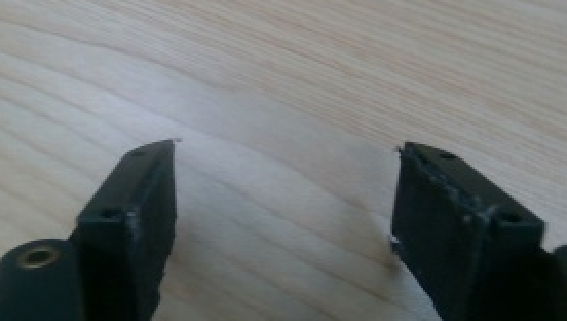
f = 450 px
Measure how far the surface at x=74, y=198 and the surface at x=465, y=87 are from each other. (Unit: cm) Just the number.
11.5

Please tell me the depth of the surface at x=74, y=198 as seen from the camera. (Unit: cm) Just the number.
11.1

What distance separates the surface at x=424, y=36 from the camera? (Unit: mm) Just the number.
145

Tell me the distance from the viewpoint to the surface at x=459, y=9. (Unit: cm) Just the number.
15.2

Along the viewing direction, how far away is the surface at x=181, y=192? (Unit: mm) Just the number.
115

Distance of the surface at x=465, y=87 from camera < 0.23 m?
Yes

